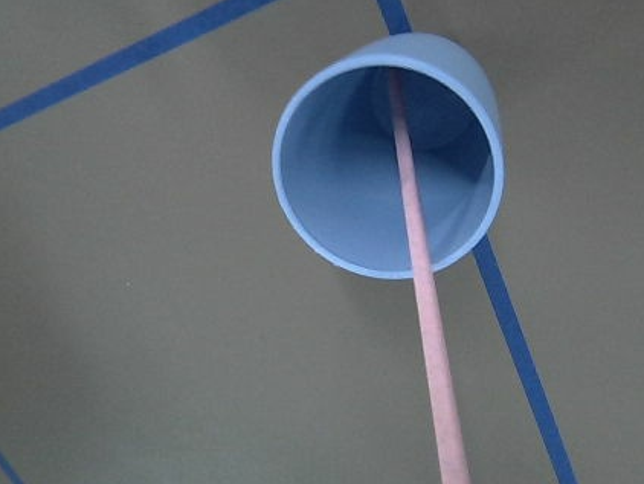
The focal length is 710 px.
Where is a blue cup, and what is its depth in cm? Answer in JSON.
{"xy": [334, 165], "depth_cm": 29.1}
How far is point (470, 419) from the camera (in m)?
0.405
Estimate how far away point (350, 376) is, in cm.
41.3
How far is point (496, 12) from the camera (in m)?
0.302
